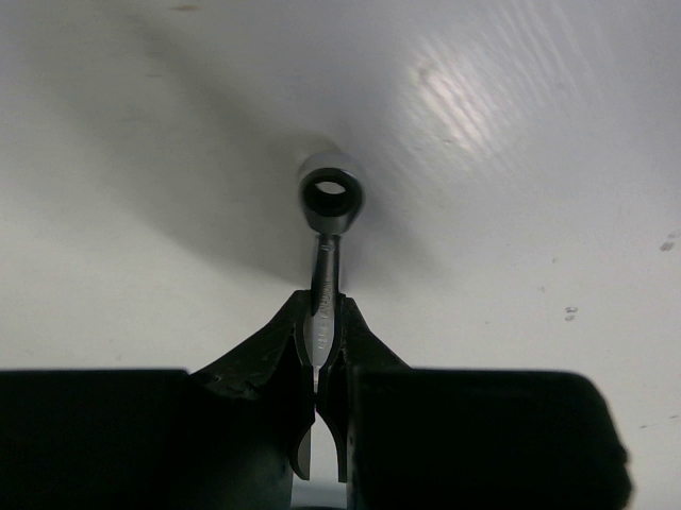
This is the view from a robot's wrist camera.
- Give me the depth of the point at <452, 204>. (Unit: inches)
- It's about 5.2 inches away.
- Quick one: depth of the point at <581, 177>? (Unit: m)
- It's 0.123 metres away.
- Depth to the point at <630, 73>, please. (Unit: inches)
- 4.1 inches from the camera.
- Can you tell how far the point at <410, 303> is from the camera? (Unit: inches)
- Its depth is about 6.4 inches.
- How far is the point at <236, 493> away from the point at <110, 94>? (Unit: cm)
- Roughly 10.7 centimetres.
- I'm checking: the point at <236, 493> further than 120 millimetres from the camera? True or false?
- False.
